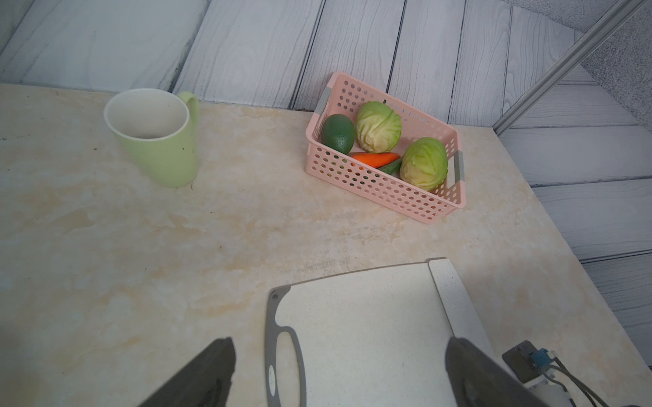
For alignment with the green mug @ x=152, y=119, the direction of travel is left.
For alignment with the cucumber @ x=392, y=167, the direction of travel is right.
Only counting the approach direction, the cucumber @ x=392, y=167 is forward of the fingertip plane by 388 millimetres.
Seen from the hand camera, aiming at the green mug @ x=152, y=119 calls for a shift up.
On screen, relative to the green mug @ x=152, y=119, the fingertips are lower.
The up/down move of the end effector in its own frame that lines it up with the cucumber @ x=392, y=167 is 45 millimetres down.
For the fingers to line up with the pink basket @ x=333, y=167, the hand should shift 3 millimetres to the right.
